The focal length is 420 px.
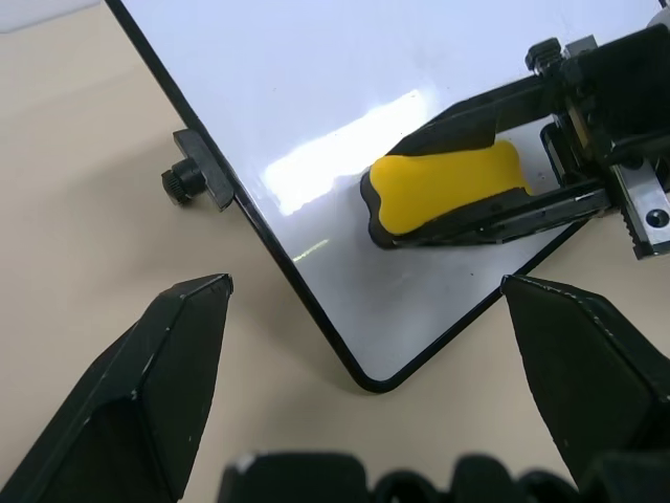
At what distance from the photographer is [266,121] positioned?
0.489ft

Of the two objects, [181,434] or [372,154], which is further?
[372,154]

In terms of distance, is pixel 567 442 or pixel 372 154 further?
pixel 372 154

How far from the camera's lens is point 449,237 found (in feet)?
0.482

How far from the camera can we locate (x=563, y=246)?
19.7 centimetres

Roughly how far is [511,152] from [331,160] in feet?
0.234

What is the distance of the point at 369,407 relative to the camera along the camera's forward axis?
0.167 metres

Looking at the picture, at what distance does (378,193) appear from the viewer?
15.1cm

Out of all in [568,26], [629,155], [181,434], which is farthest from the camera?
[568,26]

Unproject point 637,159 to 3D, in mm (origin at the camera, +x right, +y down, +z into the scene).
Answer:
(98, -30, 132)

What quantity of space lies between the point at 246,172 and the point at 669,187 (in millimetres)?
145

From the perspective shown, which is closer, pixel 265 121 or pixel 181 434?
pixel 181 434

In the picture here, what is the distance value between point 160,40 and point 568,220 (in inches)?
6.08

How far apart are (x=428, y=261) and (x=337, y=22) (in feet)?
0.333

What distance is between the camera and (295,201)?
5.90 inches

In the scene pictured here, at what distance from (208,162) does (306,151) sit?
0.121 feet

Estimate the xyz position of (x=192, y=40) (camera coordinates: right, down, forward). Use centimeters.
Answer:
(-5.0, -7.3, 14.1)

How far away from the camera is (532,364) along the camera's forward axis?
9.2 cm

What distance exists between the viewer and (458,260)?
0.548 feet

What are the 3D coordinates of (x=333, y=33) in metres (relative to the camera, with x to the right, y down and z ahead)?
(-0.001, -0.087, 0.162)

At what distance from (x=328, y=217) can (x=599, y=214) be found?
0.325 ft

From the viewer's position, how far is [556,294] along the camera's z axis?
0.273ft

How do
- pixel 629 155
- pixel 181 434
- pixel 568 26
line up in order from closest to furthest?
pixel 181 434 < pixel 629 155 < pixel 568 26
